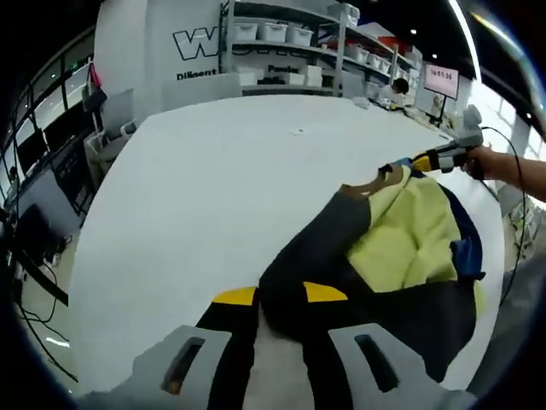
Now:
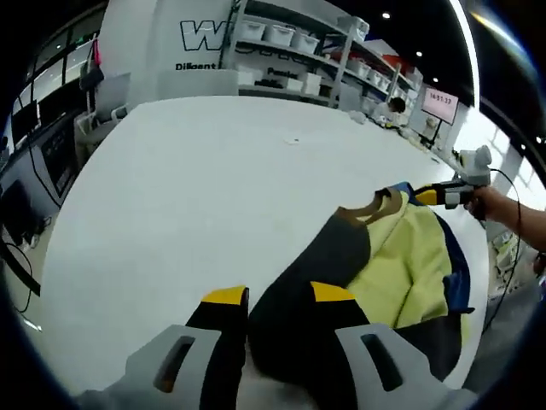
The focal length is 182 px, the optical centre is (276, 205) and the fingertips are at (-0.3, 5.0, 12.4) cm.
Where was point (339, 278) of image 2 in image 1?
[341, 248]
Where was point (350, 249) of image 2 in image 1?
[352, 221]
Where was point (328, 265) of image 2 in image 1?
[330, 236]
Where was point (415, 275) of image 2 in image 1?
[420, 241]
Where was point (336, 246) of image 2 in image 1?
[338, 219]
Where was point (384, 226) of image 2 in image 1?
[384, 196]
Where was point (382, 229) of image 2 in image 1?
[382, 198]
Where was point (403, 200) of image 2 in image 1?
[404, 173]
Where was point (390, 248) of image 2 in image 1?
[392, 217]
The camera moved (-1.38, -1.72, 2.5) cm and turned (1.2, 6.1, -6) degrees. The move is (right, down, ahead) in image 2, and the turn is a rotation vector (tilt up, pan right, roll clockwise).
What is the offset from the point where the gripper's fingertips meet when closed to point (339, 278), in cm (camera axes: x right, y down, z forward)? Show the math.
Same point in image 1: (341, 248)
Lens distortion: too large to triangulate
Depth ~ 14.3 cm
Right of the camera ~ 5.4 cm
Down from the camera ~ 6.5 cm
Offset = (right, down, depth) - fingertips = (5.4, 6.5, 14.3) - (-0.3, 5.0, 12.4) = (5.7, 1.5, 1.9) cm
If I closed now, would that point be between the fingertips? no
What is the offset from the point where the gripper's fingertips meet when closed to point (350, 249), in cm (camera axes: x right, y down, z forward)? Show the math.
Same point in image 1: (352, 221)
Lens distortion: small
With the camera's turn undone = (352, 221) rotated by (-1.2, -6.1, 6) degrees = (328, 231)
Disparity in x = 328 - 350 = -22 px
Pixels from centre = 328 - 276 = 52 px
Depth = (focal length * move right - pixels from centre * move ahead) / disparity = (182 * (-1.38) - 52 * 2.5) / (-22) = (-251.16 - 130) / (-22) = -381.16 / (-22) = 17.3 cm
Right of the camera ~ 7.6 cm
Down from the camera ~ 4.6 cm
Offset = (right, down, depth) - fingertips = (7.6, 4.6, 17.3) - (-0.3, 5.0, 12.4) = (7.9, -0.4, 4.9) cm
If I closed now, would that point be between the fingertips? no
